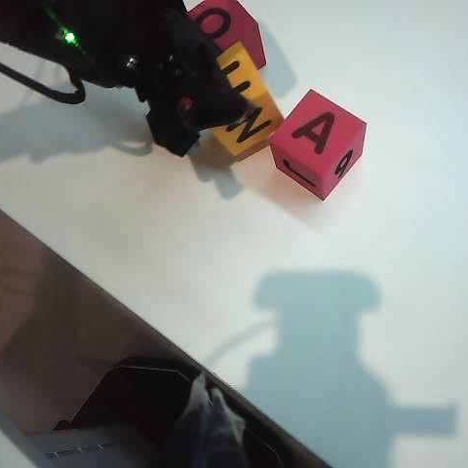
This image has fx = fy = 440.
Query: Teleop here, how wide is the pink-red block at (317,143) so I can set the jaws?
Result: 6.5 cm
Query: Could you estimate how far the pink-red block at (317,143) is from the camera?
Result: 31.5 cm
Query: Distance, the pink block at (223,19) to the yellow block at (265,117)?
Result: 9.3 cm
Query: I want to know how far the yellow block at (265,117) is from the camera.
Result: 33.5 cm
